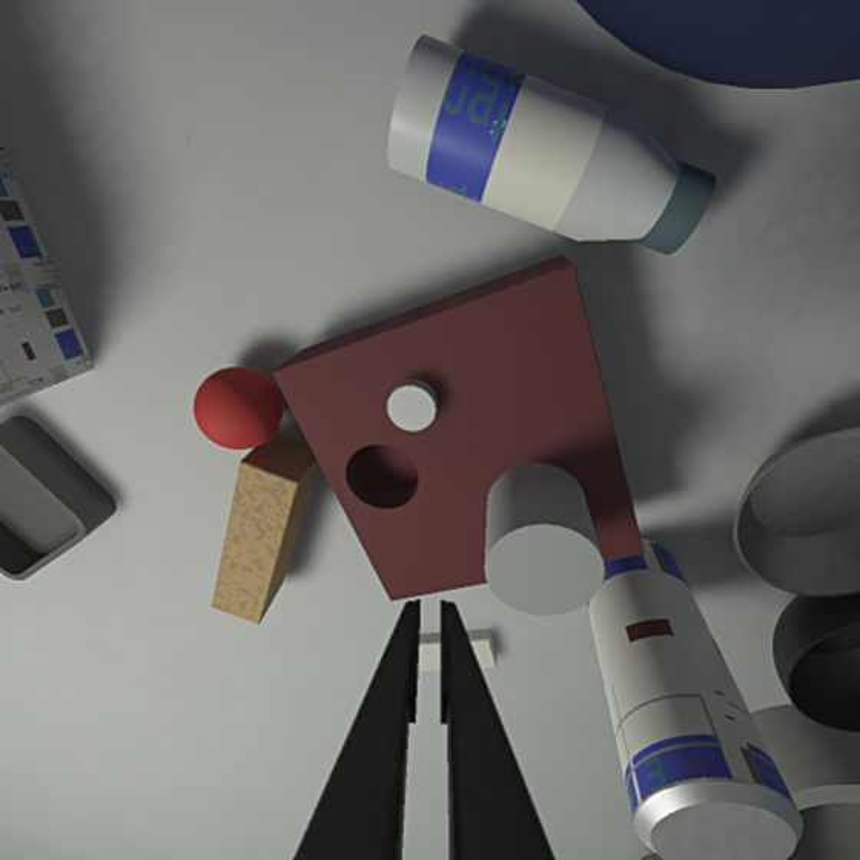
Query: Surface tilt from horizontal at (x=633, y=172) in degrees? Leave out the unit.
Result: 24
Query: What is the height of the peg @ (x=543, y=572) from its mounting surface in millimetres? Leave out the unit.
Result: 46
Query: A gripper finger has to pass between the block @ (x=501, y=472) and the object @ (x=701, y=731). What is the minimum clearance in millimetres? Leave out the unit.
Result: 15
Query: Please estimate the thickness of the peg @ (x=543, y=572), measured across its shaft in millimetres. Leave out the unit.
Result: 45
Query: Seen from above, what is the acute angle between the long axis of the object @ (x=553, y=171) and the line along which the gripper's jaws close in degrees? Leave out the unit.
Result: 18
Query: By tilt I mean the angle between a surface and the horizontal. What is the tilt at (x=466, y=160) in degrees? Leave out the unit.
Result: 29
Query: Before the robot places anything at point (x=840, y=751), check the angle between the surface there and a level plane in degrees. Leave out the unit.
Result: 90
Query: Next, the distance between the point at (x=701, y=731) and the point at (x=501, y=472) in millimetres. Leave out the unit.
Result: 119
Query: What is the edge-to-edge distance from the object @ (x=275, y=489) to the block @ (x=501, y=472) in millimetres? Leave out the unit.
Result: 16
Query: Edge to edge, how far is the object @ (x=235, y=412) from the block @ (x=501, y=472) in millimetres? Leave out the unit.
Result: 15
